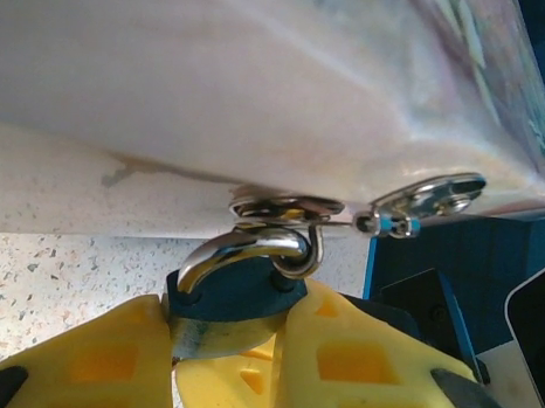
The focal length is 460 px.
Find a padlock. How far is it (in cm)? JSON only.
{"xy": [228, 298], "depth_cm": 7.9}
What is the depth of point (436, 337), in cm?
15.1
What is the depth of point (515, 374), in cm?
13.9
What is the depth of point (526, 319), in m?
0.136
